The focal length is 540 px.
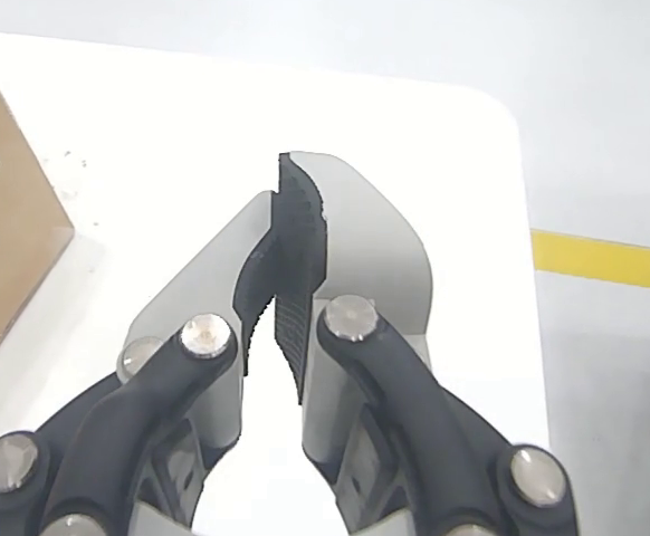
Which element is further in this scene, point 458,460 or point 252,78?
point 252,78

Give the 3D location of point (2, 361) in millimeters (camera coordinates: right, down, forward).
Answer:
(-214, 63, 347)

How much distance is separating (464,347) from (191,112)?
0.961 ft

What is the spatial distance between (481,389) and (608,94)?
1.332m

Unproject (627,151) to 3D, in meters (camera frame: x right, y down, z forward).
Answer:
(0.719, -0.275, 1.270)

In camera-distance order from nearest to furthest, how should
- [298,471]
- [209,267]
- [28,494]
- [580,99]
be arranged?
[28,494] < [209,267] < [298,471] < [580,99]

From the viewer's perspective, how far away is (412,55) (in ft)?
4.674

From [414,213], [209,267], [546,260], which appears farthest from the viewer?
[546,260]

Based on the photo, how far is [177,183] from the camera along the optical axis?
417mm

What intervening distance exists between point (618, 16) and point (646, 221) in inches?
31.95

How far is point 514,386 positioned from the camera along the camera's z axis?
0.338 metres

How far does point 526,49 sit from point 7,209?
1.493m

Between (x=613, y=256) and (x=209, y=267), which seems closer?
(x=209, y=267)

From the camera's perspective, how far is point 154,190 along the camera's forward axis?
41.5cm

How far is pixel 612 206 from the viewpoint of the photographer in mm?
1176

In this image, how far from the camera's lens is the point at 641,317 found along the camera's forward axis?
1.032 meters

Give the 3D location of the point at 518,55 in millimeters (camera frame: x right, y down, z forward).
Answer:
(537, -587, 1442)

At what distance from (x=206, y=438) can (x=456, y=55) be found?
152.5 centimetres

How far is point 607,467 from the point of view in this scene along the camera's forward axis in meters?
0.887

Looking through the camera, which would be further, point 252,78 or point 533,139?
point 533,139

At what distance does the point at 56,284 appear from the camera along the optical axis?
376 mm

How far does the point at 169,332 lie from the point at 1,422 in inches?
12.14

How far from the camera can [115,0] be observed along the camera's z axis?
4.919 ft
